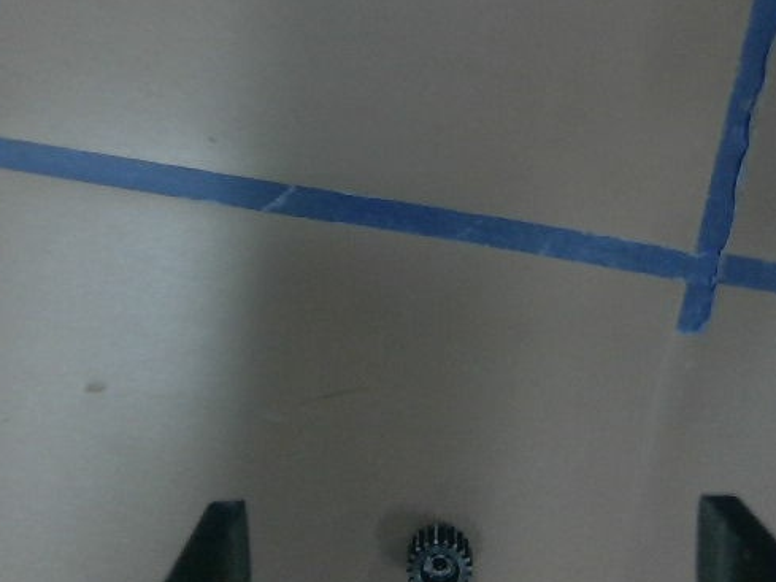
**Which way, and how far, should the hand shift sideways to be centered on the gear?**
left: 0.003m

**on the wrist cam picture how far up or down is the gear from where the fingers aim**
down: 0.055m

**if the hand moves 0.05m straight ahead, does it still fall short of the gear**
yes

